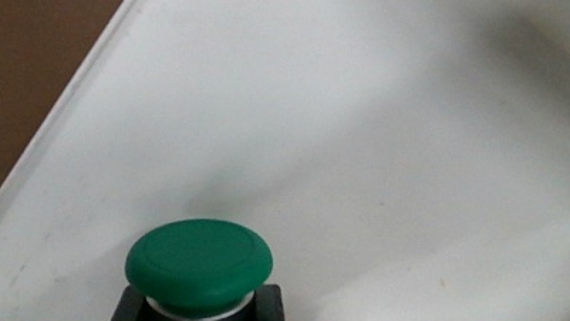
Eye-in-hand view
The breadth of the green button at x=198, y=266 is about 35 mm.
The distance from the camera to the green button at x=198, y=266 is 130 mm.
